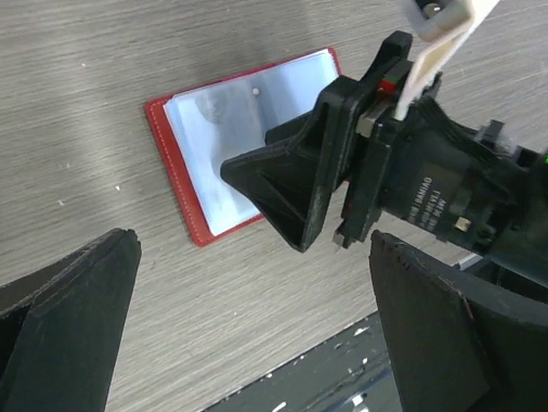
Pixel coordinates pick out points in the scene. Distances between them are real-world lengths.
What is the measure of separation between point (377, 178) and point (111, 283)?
128 mm

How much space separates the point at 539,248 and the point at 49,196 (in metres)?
0.257

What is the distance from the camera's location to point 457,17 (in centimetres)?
16.0

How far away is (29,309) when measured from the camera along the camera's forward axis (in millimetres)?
80

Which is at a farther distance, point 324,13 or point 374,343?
point 374,343

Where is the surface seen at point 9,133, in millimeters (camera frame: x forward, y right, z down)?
(238, -153, -41)

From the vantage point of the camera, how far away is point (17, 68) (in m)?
0.237

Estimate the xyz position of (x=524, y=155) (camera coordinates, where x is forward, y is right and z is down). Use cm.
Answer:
(20.2, 11.8, -2.4)

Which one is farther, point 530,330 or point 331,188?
point 331,188

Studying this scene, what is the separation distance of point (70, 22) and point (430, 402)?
10.51 inches

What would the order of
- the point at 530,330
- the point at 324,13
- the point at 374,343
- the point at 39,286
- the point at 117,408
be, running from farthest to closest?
the point at 374,343 → the point at 324,13 → the point at 117,408 → the point at 39,286 → the point at 530,330

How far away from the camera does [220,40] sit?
11.51 inches

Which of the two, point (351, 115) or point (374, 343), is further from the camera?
point (374, 343)

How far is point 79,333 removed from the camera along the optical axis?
0.332 ft

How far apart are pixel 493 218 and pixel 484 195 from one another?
0.011m

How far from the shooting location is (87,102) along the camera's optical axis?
25.6 cm

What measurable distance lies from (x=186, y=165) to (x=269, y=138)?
0.062 meters

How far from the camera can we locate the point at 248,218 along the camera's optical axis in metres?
0.308

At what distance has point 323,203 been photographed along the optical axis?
0.724 feet

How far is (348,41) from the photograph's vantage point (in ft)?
1.124

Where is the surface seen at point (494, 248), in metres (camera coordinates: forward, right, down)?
(0.199, 0.102, 0.020)

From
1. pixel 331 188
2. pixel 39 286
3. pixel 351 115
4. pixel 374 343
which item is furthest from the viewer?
pixel 374 343

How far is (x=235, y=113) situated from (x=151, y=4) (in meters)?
0.089
